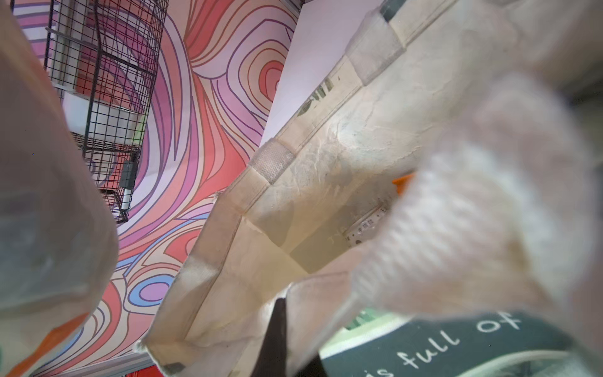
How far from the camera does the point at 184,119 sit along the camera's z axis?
499mm

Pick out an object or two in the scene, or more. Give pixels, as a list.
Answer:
- blurry strap (473,228)
- tote (326,182)

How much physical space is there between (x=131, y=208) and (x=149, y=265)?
160mm

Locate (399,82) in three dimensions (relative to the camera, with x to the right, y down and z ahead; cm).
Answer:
(8.3, -7.3, 15.7)

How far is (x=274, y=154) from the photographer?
8.47 inches

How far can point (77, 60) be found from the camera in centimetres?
35.0

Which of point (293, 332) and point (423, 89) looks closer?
point (293, 332)

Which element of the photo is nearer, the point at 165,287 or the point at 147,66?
the point at 147,66

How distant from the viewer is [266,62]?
0.56 metres

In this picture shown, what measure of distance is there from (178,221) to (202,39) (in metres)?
0.42

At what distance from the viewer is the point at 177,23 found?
431mm

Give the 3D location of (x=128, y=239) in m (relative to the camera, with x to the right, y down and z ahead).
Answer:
(-0.387, 0.117, 0.510)

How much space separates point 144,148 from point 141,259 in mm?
269

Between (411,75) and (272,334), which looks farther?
(411,75)

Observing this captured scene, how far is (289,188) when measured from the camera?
0.23 metres

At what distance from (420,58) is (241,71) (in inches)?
19.22

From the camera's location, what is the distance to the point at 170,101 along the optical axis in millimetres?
471

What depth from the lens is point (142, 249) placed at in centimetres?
53.5
